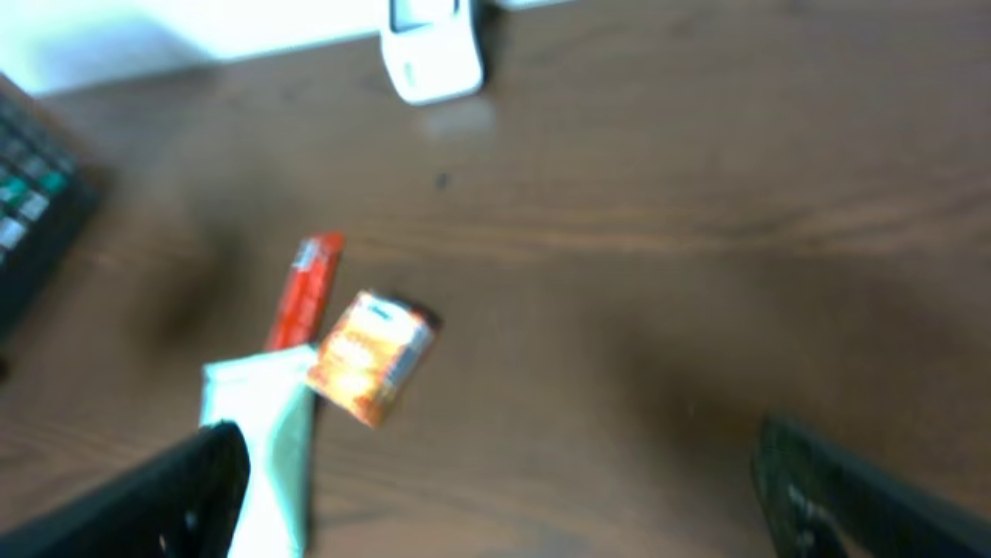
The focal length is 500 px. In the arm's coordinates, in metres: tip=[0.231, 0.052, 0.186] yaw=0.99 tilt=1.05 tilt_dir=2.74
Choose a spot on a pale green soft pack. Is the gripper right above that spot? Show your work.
Pale green soft pack: at (256, 392)
Where the gripper would land: (605, 556)
Error right in the picture ≈ -0.222 m
Error up in the picture ≈ 0.100 m
Picture right, in the arm's axes = (cos(yaw), sin(yaw)) = (cos(0.99), sin(0.99)) = (0.549, 0.836)
Picture up, in the arm's axes = (-sin(yaw), cos(yaw)) = (-0.836, 0.549)
Move = error right · picture right + error up · picture up = -0.222 · (0.549, 0.836) + 0.100 · (-0.836, 0.549) = (-0.205, -0.131) m
Target = tip + move = (0.231, 0.052) + (-0.205, -0.131) = (0.026, -0.079) m
Length of the move = √((-0.205)² + (-0.131)²) = 0.243 m
Lined up (within 0.02 m)? 0.243 ≥ 0.02, so no
